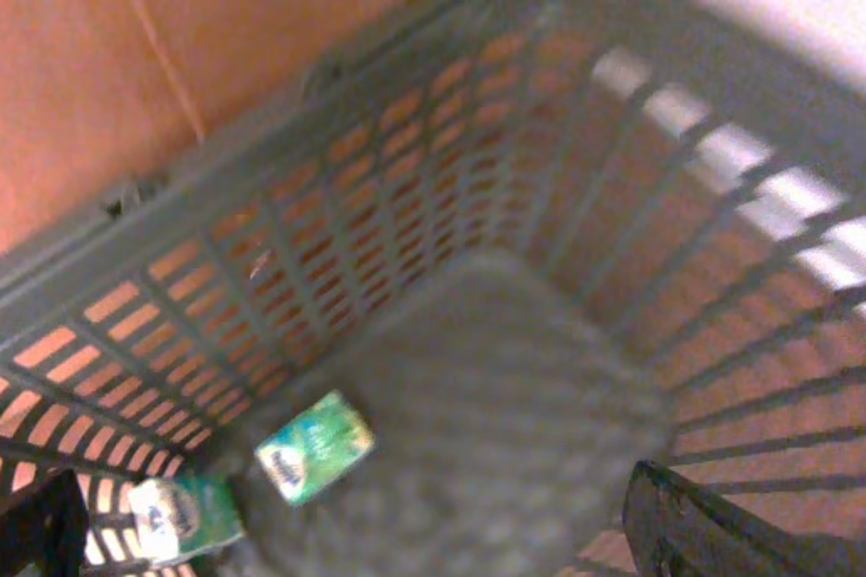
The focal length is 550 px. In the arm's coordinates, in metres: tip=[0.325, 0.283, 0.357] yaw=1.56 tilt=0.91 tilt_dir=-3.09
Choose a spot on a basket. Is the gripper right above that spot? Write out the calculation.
Basket: at (531, 232)
Where the gripper would land: (393, 552)
Error right in the image ≈ 0.117 m
Error up in the image ≈ 0.238 m
Image right, in the arm's axes = (cos(yaw), sin(yaw)) = (cos(1.56), sin(1.56)) = (0.011, 1.000)
Image up, in the arm's axes = (-sin(yaw), cos(yaw)) = (-1.000, 0.011)
Move = error right × image right + error up × image up = 0.117 × (0.011, 1.000) + 0.238 × (-1.000, 0.011) = (-0.237, 0.120) m
Target = tip + move = (0.325, 0.283) + (-0.237, 0.120) = (0.088, 0.403) m
Length of the move = √((-0.237)² + 0.120²) = 0.266 m
Lined up (within 0.02 m)? 0.266 ≥ 0.02, so no
